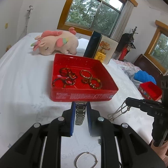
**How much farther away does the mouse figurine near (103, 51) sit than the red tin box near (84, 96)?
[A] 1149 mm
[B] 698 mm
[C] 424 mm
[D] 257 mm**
D

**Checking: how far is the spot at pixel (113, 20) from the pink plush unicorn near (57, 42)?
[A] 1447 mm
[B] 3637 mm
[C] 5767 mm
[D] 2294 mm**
D

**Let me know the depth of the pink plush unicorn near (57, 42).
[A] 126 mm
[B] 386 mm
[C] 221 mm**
B

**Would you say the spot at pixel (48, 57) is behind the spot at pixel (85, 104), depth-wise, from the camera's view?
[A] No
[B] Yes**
B

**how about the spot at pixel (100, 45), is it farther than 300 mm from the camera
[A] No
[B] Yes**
B

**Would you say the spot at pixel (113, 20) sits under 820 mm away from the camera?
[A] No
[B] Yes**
A

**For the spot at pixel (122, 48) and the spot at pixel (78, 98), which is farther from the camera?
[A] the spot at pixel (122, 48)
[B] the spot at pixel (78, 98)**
A

